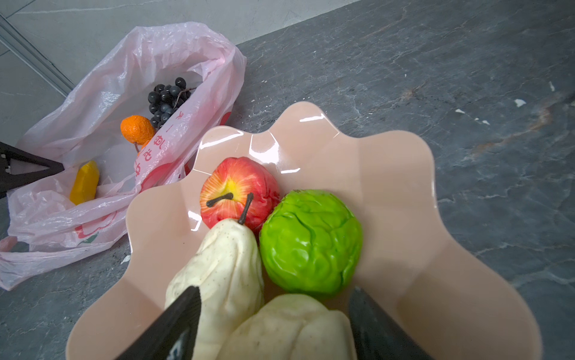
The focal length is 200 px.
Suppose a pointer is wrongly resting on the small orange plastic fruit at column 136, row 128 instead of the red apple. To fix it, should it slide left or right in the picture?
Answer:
Right.
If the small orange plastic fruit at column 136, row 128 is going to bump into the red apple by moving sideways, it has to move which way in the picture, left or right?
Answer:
Right.
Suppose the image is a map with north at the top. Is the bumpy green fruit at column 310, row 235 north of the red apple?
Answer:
No.
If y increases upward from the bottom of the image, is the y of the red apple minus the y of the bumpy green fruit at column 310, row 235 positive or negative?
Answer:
Positive.
